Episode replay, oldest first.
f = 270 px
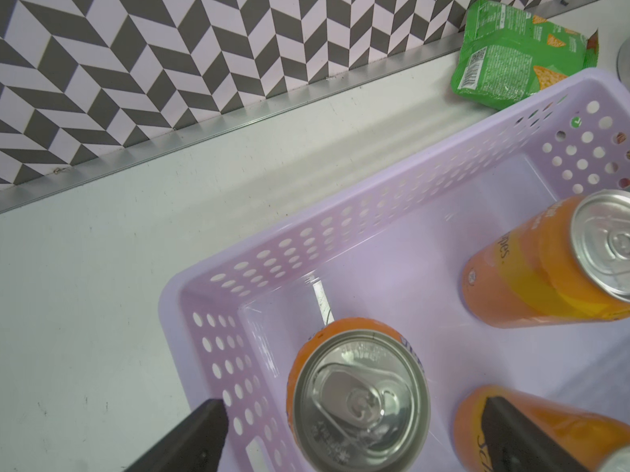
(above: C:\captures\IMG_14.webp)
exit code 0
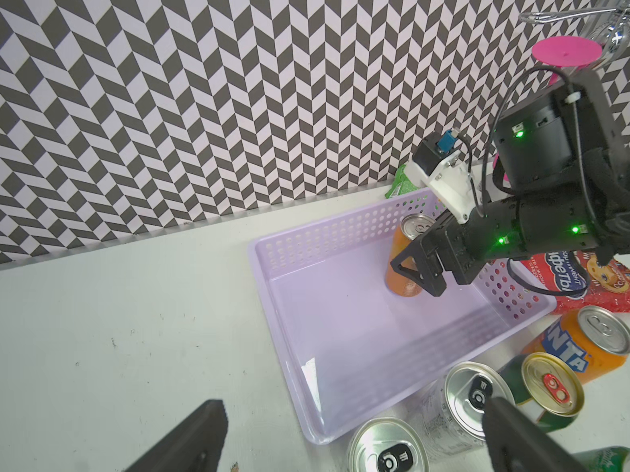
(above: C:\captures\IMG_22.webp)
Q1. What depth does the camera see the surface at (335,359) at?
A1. The surface at (335,359) lies at roughly 0.356 meters from the camera.

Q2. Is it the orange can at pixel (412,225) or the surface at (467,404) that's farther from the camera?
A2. Of the orange can at pixel (412,225) and the surface at (467,404), the one sitting further away is the orange can at pixel (412,225).

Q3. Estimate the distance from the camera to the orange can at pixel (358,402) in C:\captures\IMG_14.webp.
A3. The scene depth at the orange can at pixel (358,402) in C:\captures\IMG_14.webp is 0.102 meters.

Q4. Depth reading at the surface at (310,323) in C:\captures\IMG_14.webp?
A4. Relative to the camera, the surface at (310,323) in C:\captures\IMG_14.webp sits at a depth of 0.226 meters.

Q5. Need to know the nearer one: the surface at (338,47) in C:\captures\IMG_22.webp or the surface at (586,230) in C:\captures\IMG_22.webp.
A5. For the surface at (338,47) in C:\captures\IMG_22.webp versus the surface at (586,230) in C:\captures\IMG_22.webp, closer to the camera is the surface at (586,230) in C:\captures\IMG_22.webp.

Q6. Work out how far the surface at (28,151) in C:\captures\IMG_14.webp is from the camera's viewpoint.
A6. The surface at (28,151) in C:\captures\IMG_14.webp sits 0.265 meters from the camera.

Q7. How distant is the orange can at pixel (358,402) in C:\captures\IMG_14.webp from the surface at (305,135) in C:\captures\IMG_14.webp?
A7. The actual distance between the surface at (305,135) in C:\captures\IMG_14.webp and the orange can at pixel (358,402) in C:\captures\IMG_14.webp is close to 0.248 meters.

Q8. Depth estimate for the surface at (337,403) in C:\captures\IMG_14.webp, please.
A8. The distance from the camera to the surface at (337,403) in C:\captures\IMG_14.webp is 0.102 meters.

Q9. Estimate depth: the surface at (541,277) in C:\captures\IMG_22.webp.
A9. The distance between the lens and the surface at (541,277) in C:\captures\IMG_22.webp is 0.387 meters.

